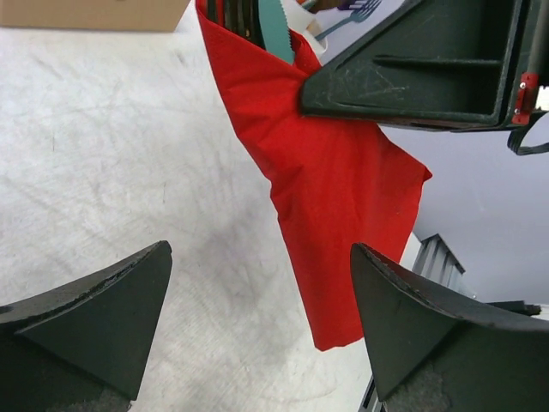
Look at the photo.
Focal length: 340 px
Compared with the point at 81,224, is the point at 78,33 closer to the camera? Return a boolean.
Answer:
False
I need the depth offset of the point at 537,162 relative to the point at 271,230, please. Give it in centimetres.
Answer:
13.9 cm
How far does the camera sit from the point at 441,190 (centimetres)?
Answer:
62.6 cm
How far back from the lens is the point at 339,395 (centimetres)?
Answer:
34.0 cm
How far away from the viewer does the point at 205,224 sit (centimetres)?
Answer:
33.7 cm
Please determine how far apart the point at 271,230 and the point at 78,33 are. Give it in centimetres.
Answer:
29.2 cm
